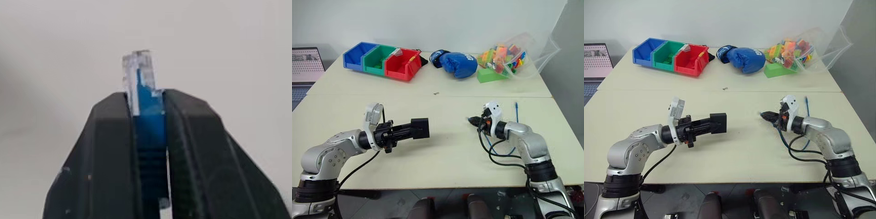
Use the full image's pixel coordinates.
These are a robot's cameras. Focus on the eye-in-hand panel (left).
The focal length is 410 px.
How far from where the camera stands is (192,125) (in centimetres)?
7.7

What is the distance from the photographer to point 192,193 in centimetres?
6.8

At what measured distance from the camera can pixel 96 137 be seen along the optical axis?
73 millimetres

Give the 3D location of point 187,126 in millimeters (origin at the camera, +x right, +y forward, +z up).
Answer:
(8, 77, -3)

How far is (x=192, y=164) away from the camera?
0.07 metres

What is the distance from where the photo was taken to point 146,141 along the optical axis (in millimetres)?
88

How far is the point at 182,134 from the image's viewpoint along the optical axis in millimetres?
75

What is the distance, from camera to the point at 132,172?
6.7 centimetres

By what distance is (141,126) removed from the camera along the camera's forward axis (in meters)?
0.09

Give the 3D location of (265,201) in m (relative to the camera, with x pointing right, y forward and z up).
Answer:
(0.018, 0.067, -0.014)
